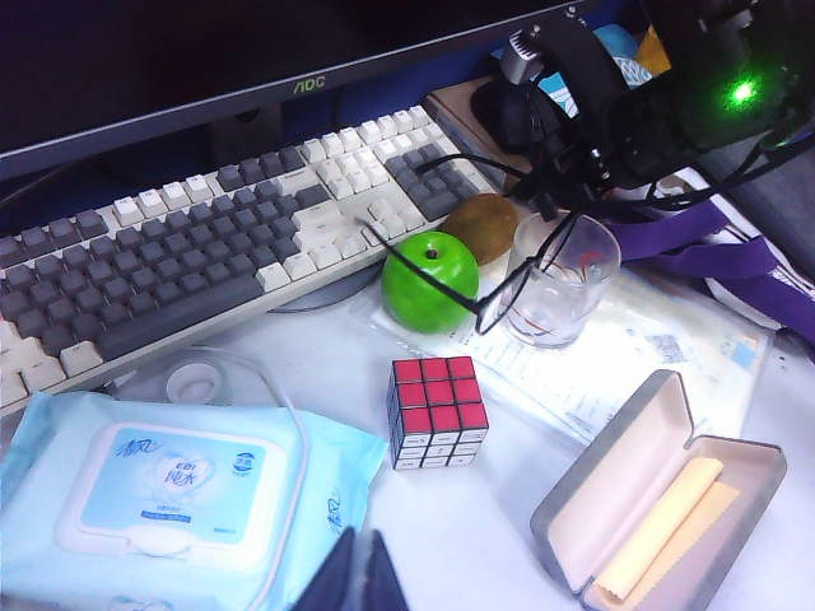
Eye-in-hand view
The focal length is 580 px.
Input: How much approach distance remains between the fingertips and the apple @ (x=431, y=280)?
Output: 12.7 in
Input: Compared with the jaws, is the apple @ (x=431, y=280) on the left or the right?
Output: Right
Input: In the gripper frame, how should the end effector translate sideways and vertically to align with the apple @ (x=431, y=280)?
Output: Right by 0.6 in, down by 4.4 in
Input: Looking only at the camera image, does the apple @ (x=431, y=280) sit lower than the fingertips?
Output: No
